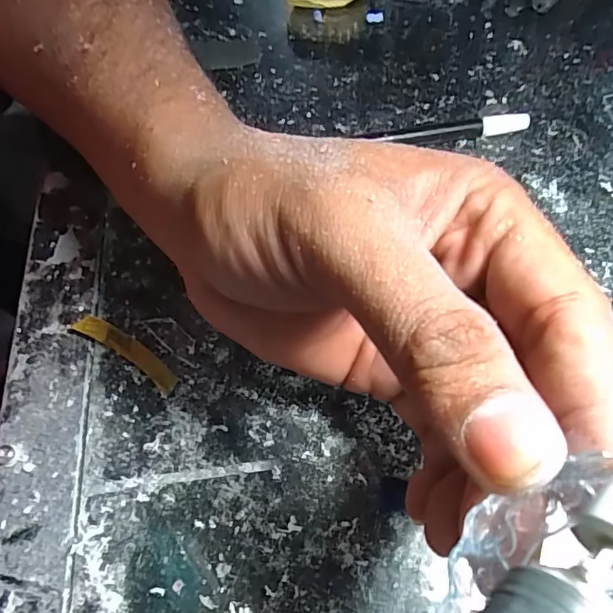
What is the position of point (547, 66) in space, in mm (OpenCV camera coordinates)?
(139, -135, 291)

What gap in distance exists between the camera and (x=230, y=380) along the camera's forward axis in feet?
0.62

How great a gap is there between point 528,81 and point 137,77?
21.9 cm

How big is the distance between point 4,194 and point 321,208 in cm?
75.0

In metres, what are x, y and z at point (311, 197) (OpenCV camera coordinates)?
(0.001, -0.021, 0.104)

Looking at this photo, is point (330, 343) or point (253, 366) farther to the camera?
point (253, 366)

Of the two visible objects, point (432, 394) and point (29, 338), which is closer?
point (432, 394)

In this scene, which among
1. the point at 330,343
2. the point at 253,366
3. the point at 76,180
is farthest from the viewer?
the point at 76,180

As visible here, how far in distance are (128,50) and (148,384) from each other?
115mm

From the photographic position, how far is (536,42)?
303 millimetres

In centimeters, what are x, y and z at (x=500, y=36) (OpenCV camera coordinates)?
(11.7, -15.8, 30.6)

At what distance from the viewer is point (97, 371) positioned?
0.647 ft

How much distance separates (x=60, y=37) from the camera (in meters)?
0.19

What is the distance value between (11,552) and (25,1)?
0.20 meters

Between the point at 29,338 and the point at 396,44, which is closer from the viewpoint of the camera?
the point at 29,338

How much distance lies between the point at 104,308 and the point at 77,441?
2.30 inches

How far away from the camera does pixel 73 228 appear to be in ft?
0.78

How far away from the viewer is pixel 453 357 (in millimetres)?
86

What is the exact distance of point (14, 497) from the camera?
0.17m

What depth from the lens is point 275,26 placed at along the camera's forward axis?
1.047 ft

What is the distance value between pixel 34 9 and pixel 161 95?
85mm

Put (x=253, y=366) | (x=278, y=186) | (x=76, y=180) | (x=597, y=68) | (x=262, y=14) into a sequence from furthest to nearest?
(x=262, y=14) > (x=597, y=68) > (x=76, y=180) > (x=253, y=366) > (x=278, y=186)

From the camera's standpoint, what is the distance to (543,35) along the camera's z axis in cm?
30.6
